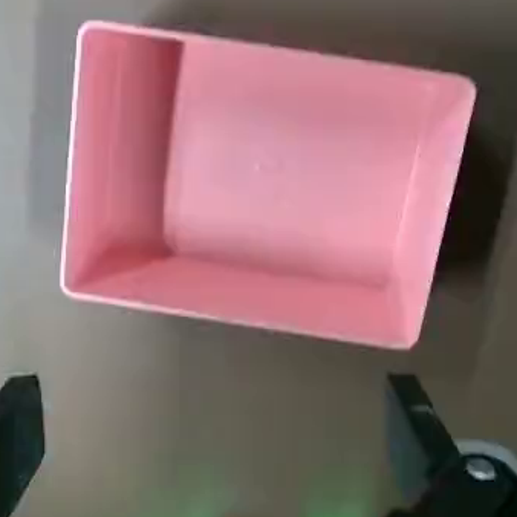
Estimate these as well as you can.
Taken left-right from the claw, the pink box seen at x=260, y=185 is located 16 mm to the right.
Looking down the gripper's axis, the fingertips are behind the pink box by 440 mm.
